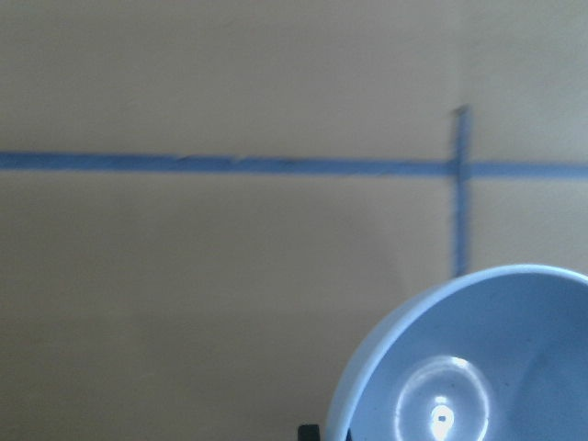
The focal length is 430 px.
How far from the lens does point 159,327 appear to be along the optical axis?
0.217 m

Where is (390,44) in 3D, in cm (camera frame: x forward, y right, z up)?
(24.8, 5.5, 10.3)

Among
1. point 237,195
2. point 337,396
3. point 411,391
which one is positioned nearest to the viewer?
point 337,396

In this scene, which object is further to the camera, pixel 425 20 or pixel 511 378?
pixel 425 20

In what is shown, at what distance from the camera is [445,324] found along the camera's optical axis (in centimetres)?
19.2

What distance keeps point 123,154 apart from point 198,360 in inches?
4.46

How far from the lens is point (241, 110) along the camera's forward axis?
0.763ft

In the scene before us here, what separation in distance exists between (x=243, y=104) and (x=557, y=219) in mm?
199

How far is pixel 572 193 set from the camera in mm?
262

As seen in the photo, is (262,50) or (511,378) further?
(262,50)

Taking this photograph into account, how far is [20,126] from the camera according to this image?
0.217m

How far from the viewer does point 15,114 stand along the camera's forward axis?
8.54 inches

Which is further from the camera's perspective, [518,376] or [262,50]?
[262,50]

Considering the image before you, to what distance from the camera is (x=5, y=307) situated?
20.8 cm

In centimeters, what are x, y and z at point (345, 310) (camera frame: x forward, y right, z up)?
(23.7, 2.8, -4.8)

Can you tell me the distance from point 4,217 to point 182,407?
130 mm

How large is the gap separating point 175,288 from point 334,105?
132 mm

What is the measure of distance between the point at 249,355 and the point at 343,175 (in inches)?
4.29

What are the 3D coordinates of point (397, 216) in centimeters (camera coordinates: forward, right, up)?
(24.2, 5.8, 0.4)

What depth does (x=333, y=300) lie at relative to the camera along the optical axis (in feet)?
0.773

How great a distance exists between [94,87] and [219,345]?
0.149m

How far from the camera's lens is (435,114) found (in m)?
0.251

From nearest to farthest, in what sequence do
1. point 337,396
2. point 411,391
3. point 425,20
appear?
point 337,396, point 411,391, point 425,20
